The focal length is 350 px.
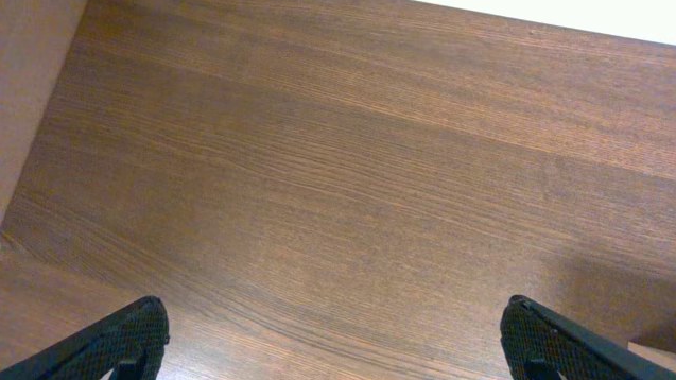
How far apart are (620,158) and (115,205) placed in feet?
1.904

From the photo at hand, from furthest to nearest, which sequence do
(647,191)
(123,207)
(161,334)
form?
1. (123,207)
2. (647,191)
3. (161,334)

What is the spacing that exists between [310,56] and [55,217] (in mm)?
377

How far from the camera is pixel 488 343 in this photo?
0.350 meters

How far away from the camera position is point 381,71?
40.7 cm

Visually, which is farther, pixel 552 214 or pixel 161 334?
pixel 552 214

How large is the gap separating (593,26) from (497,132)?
6.31 inches

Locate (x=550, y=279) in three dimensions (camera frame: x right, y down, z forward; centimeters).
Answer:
(21.9, 9.3, 35.3)

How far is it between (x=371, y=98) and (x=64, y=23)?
419 mm

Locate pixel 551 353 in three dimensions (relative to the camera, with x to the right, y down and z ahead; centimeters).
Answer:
(4.7, 3.6, 7.4)

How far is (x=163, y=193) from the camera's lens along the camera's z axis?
41.6 cm

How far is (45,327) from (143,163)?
0.227 metres

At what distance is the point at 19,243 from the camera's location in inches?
16.87

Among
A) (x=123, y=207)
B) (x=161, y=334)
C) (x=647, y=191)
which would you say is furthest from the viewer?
(x=123, y=207)

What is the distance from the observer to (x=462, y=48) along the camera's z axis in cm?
40.0

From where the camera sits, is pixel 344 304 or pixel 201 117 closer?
pixel 344 304

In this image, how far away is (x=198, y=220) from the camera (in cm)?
40.6

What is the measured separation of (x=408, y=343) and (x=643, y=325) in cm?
23.2

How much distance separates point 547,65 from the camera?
0.386 metres

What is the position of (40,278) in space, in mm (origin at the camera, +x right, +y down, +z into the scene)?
(-365, 109, 418)

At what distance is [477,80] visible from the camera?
39.3cm

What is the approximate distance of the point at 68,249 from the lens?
420 millimetres

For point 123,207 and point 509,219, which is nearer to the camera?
point 509,219
